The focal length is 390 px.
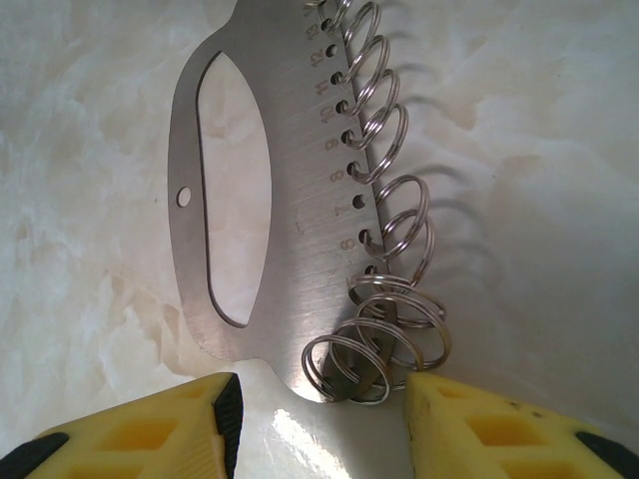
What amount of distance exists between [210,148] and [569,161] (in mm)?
115

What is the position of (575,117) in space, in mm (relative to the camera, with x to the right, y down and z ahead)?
(57, -28, 87)

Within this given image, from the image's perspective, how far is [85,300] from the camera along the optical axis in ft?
0.56

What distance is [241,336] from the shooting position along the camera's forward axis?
12.5 centimetres

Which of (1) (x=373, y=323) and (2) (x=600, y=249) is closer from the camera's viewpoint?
(2) (x=600, y=249)

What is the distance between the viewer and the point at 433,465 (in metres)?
0.07

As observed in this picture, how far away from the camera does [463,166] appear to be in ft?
0.32

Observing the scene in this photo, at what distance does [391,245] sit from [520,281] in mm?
32

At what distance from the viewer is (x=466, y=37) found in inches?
4.03

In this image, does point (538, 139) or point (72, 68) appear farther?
point (72, 68)

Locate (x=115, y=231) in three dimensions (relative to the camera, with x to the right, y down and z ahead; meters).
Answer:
(-0.088, -0.005, 0.169)

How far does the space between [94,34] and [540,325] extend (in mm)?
244

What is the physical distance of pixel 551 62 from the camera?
91 mm

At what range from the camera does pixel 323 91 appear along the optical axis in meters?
0.12

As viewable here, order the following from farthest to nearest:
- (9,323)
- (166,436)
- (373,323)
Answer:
(9,323) → (373,323) → (166,436)

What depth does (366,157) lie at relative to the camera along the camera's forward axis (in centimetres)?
11.2

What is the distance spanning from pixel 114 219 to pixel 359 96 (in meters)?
0.12

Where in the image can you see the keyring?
(404, 143)
